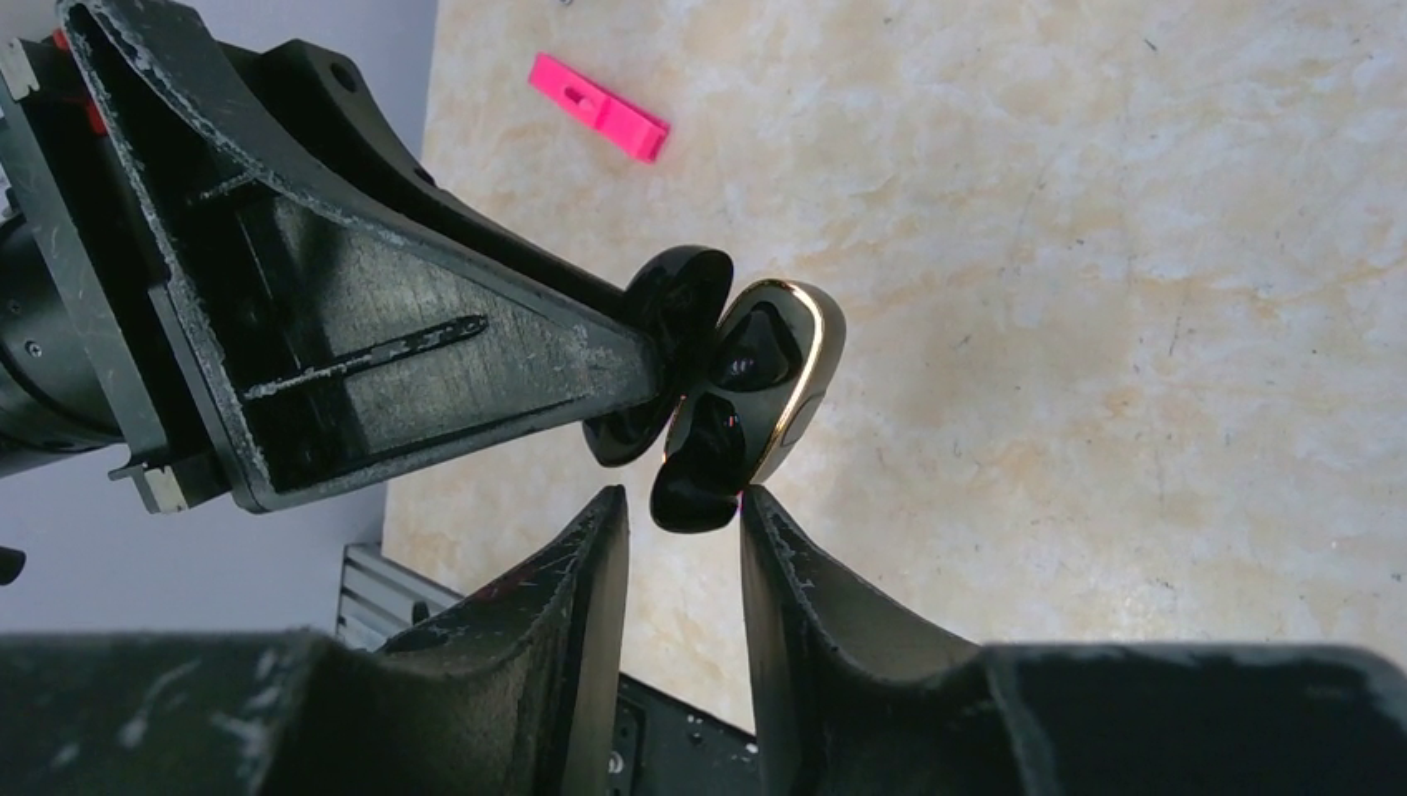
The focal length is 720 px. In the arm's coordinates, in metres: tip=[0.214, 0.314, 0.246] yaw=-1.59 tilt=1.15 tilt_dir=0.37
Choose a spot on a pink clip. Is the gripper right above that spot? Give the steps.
Pink clip: pixel (637, 131)
Spot straight below the gripper: (685, 501)
Offset right in the image ≈ -0.215 m
Offset up in the image ≈ 0.238 m
Image right, in the arm's axes = (cos(yaw), sin(yaw)) = (cos(-1.59), sin(-1.59)) = (-0.019, -1.000)
Image up, in the arm's axes = (-sin(yaw), cos(yaw)) = (1.000, -0.019)
Move = offset right * image right + offset up * image up = -0.215 * (-0.019, -1.000) + 0.238 * (1.000, -0.019) = (0.242, 0.210) m
Goal = tip + move = (0.214, 0.314) + (0.242, 0.210) = (0.456, 0.524) m
Length of the move = sqrt(0.242^2 + 0.210^2) = 0.320 m
Lined up (within 0.02 m)? 0.320 >= 0.02, so no
